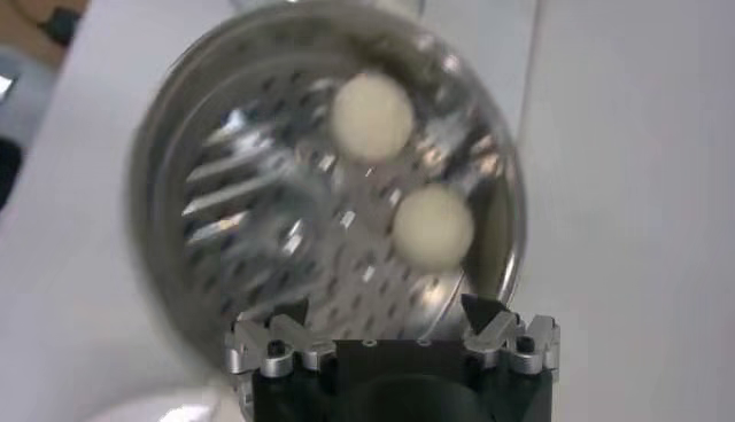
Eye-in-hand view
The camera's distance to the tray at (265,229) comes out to 0.313 meters.
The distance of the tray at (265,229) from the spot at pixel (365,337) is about 0.128 meters.
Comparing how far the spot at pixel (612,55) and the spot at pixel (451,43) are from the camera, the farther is the spot at pixel (612,55).
